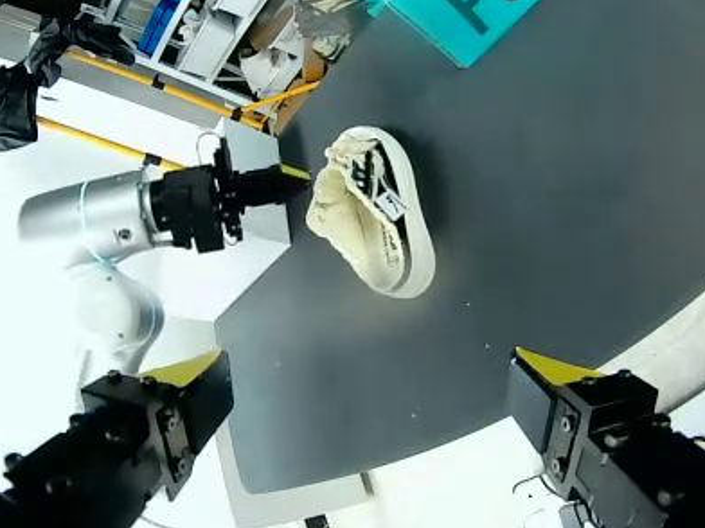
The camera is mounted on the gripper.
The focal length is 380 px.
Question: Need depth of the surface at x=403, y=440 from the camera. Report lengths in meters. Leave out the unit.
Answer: 0.415

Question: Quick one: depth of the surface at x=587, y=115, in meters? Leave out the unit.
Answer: 0.307

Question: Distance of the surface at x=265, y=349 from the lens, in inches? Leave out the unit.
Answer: 26.6

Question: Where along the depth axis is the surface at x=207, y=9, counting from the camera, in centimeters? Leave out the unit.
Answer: 178.4

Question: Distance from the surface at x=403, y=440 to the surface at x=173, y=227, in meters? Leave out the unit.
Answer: 0.362

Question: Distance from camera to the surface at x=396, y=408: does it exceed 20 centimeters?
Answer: Yes.

